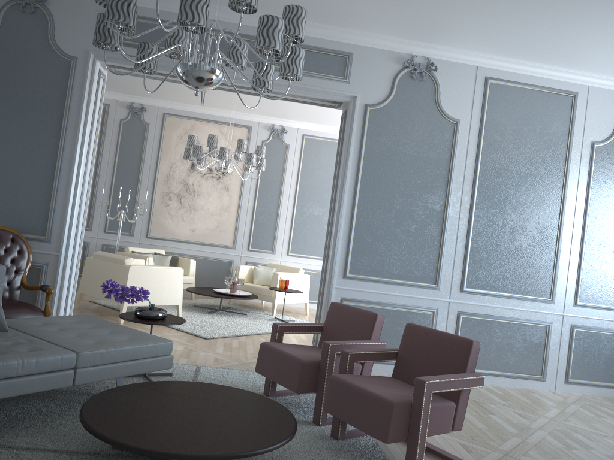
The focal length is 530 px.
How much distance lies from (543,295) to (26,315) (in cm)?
401

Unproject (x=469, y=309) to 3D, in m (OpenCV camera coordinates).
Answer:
(1.36, 0.75, 4.46)

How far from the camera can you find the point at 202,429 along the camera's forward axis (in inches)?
80.5

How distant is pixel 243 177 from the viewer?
786 centimetres

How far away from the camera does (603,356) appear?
4.60 m

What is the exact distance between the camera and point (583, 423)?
366cm

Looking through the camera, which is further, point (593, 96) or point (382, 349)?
point (593, 96)

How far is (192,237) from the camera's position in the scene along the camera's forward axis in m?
7.75

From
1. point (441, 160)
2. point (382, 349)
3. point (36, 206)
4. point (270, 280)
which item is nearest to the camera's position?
point (382, 349)

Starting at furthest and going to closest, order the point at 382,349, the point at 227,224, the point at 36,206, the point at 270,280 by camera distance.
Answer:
1. the point at 227,224
2. the point at 270,280
3. the point at 36,206
4. the point at 382,349

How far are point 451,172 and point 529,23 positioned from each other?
4.12 ft

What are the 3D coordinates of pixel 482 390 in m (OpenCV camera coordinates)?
(1.40, 1.36, 4.25)

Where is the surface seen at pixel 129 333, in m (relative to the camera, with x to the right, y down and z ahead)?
(-0.99, 0.63, 2.95)

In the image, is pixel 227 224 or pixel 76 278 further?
pixel 227 224

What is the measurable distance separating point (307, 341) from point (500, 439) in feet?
8.21

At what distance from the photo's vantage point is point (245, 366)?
4.04 metres

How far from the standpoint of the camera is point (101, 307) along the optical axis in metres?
5.76

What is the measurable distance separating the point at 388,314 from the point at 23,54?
11.5 ft

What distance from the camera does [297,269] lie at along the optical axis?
7.27 metres

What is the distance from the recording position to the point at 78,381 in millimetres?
2436

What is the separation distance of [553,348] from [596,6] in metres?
2.72

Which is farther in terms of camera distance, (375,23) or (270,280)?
(270,280)

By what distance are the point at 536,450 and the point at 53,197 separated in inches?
145
